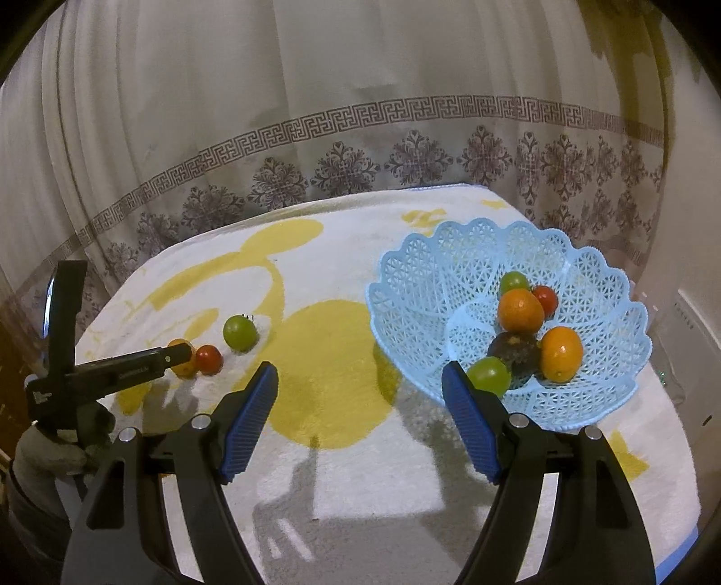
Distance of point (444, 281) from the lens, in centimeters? 24.4 cm
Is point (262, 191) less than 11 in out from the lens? No
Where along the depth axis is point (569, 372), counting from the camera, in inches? 5.5 in
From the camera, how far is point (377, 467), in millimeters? 150 mm
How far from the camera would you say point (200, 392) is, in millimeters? 224 mm
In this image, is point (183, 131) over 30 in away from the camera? No
